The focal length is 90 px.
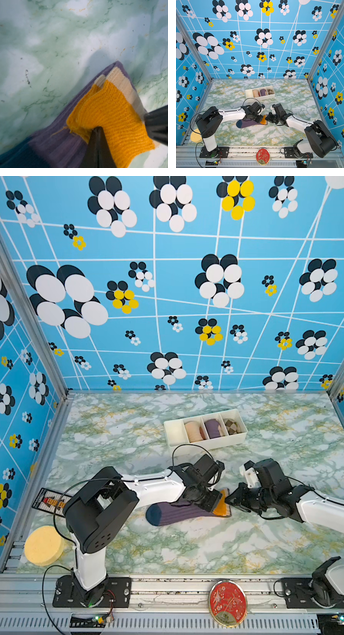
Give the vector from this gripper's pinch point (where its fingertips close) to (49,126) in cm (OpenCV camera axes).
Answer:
(-4.5, -0.8, 0.1)

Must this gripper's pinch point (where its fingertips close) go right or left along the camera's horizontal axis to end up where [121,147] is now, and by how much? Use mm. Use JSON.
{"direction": "right", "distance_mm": 23}

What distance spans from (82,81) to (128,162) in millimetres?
84

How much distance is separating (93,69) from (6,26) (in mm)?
81

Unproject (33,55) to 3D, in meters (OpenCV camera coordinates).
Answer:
(-0.044, -0.024, 0.089)

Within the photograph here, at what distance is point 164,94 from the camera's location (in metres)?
0.12

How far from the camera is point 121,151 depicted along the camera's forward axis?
0.09 metres

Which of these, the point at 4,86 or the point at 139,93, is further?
the point at 139,93

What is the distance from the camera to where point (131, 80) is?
4.22 inches

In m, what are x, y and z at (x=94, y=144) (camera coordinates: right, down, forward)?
(0.008, 0.042, 0.073)

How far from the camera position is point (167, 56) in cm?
11.2

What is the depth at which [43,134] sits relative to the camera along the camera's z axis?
0.09 meters

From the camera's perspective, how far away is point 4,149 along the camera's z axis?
0.10 metres

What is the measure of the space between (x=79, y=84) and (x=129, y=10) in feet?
0.32

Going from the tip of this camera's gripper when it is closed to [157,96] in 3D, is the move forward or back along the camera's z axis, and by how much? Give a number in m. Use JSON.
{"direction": "forward", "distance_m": 0.019}

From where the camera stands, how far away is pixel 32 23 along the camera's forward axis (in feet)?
0.28

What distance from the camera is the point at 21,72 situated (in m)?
0.09

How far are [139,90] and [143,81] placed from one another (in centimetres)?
1.2

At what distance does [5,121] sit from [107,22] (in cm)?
12.9

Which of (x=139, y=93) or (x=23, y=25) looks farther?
(x=139, y=93)

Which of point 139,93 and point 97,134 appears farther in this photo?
point 139,93

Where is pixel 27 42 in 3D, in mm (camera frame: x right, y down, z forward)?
(-48, -34, 88)

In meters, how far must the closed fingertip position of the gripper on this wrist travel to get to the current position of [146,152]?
0.09

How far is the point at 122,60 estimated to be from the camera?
0.337 ft
